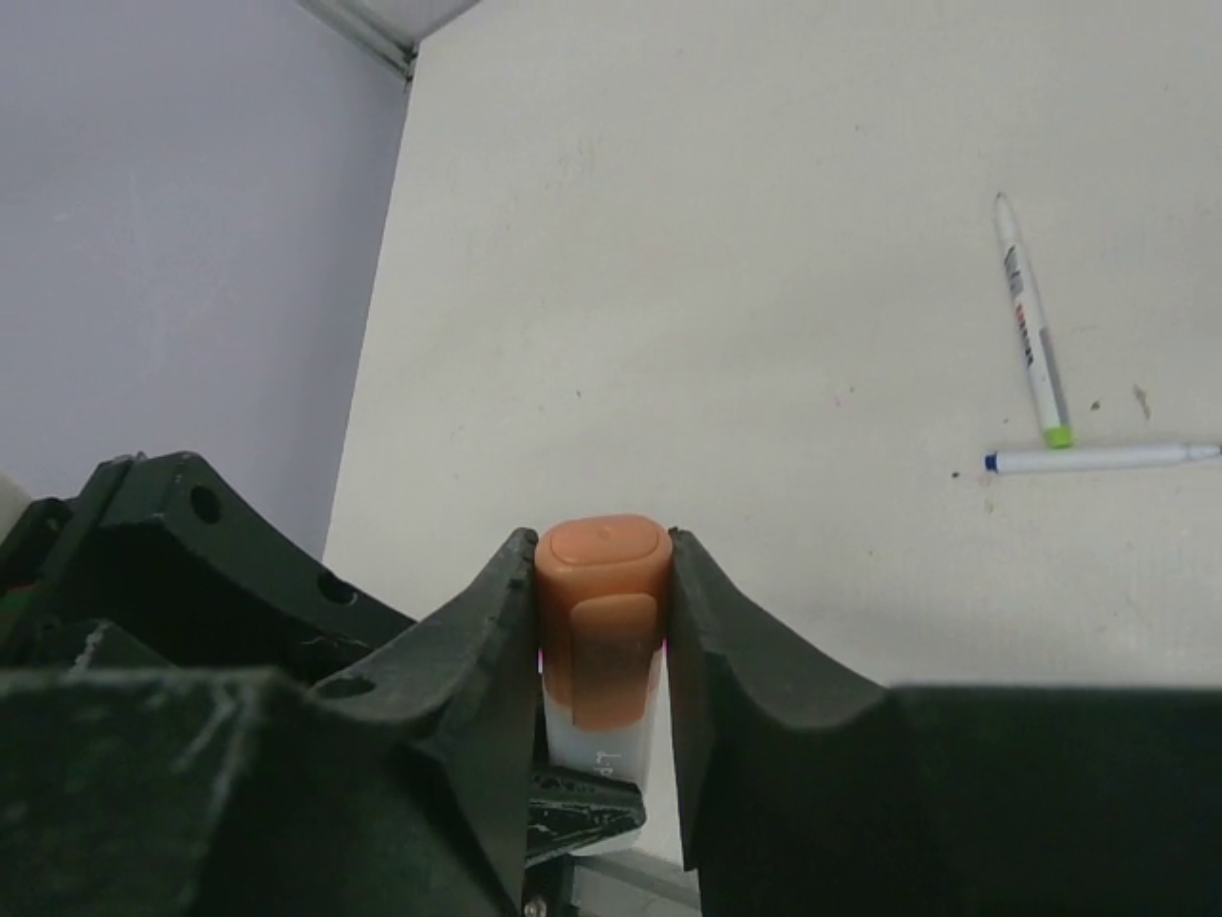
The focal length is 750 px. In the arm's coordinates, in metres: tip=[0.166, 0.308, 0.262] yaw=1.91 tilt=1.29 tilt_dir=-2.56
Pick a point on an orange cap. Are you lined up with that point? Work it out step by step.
Orange cap: at (604, 564)
Going straight down, the gripper lands at: (957, 638)
Gap right in the picture: about 0.013 m (measured in the arm's xy plane; from this camera angle, the point appears left of the landing spot)
Gap up in the picture: about -0.007 m (measured in the arm's xy plane; from this camera angle, the point appears above the landing spot)
Picture right, in the arm's axes = (cos(yaw), sin(yaw)) = (cos(1.91), sin(1.91)) = (-0.333, 0.943)
Picture up, in the arm's axes = (-sin(yaw), cos(yaw)) = (-0.943, -0.333)
Move = gap right * picture right + gap up * picture up = 0.013 * (-0.333, 0.943) + (-0.007) * (-0.943, -0.333) = (0.002, 0.015) m
Goal = tip + move = (0.166, 0.308) + (0.002, 0.015) = (0.168, 0.323) m
Distance to move = sqrt(0.002^2 + 0.015^2) = 0.015 m
Lined up (within 0.02 m)? 0.015 < 0.02, so yes
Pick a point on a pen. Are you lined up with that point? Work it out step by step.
Pen: at (1033, 329)
Going straight down, the gripper lands at: (957, 638)
Gap right in the picture: about 0.053 m
Gap up in the picture: about 0.132 m
Picture right, in the arm's axes = (cos(yaw), sin(yaw)) = (cos(1.91), sin(1.91)) = (-0.333, 0.943)
Picture up, in the arm's axes = (-sin(yaw), cos(yaw)) = (-0.943, -0.333)
Move = gap right * picture right + gap up * picture up = 0.053 * (-0.333, 0.943) + 0.132 * (-0.943, -0.333) = (-0.142, 0.006) m
Goal = tip + move = (0.166, 0.308) + (-0.142, 0.006) = (0.024, 0.314) m
Distance to move = sqrt((-0.142)^2 + 0.006^2) = 0.142 m
Lined up (within 0.02 m)? 0.142 >= 0.02, so no
